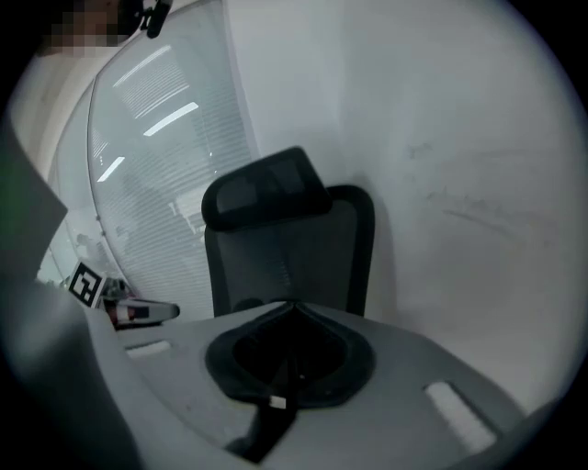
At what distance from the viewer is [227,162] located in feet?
1.420

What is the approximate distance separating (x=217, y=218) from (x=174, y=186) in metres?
0.299

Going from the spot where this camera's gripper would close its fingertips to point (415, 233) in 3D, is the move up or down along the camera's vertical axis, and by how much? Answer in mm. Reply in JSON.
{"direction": "up", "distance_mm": 53}

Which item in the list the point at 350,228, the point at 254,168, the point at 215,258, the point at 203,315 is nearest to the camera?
the point at 350,228

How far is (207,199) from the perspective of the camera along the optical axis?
35.6 cm

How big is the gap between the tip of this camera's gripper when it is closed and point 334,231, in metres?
0.231

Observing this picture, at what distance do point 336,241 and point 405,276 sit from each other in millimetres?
178

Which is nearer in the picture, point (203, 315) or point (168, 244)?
point (168, 244)

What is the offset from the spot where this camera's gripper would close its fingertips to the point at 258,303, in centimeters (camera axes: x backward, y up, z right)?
(-24.4, -13.8, -9.3)

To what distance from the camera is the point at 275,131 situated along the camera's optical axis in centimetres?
37.5

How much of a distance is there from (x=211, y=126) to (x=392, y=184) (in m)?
0.594

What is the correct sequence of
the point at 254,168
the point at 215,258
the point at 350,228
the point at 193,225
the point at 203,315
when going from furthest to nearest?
1. the point at 203,315
2. the point at 193,225
3. the point at 215,258
4. the point at 254,168
5. the point at 350,228

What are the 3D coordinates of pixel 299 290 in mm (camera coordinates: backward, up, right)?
(-320, -137, 12)

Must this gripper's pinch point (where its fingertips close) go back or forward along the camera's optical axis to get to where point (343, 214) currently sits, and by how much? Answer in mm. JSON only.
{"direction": "forward", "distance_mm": 199}

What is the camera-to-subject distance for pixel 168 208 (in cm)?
45.7

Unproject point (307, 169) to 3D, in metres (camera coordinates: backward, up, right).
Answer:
(-0.261, 0.128, 0.024)

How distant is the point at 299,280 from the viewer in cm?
32.4

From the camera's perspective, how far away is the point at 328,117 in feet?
1.127

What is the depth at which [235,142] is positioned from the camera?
0.414 meters

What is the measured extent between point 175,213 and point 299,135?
56.1 cm

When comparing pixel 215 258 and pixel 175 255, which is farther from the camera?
pixel 175 255

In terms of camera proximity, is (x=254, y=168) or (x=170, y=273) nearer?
(x=254, y=168)

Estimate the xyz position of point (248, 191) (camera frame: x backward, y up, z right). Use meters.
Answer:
(-0.350, 0.112, -0.123)

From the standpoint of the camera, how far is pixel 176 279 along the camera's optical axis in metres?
0.561

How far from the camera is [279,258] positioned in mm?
349

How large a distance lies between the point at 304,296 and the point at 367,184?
1.035 feet

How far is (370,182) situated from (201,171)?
21.85 inches
